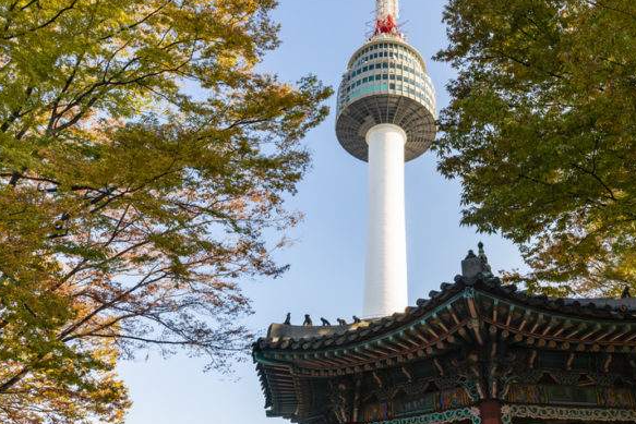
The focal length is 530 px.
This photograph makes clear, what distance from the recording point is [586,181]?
8.85 metres

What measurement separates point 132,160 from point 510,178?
22.6 ft

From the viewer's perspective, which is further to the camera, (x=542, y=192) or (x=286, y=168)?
(x=286, y=168)

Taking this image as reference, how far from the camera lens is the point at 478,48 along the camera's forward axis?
1141 centimetres

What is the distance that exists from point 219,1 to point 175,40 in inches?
47.0

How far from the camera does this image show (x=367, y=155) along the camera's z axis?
51.8 m

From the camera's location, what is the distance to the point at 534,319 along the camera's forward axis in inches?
356

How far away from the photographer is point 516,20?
10698 mm

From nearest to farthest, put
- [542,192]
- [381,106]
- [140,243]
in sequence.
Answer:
[542,192] < [140,243] < [381,106]

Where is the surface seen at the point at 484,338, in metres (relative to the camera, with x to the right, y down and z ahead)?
(3.16, 2.38, 9.55)

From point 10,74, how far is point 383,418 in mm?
9824

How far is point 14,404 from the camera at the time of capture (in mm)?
12668

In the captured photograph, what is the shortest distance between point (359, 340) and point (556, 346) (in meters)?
3.87

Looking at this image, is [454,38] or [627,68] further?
[454,38]

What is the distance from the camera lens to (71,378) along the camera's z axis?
10.2 meters

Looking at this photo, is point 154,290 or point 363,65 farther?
point 363,65

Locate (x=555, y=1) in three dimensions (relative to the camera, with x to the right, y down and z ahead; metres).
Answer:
(4.90, -4.32, 10.39)

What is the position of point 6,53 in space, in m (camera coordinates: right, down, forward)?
(-5.21, -2.68, 9.88)

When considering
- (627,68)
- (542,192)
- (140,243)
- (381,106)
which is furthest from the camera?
(381,106)

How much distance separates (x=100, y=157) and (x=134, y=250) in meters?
2.28

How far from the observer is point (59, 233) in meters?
9.60

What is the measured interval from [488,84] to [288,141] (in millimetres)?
4473

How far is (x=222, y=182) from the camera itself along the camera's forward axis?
1083 cm
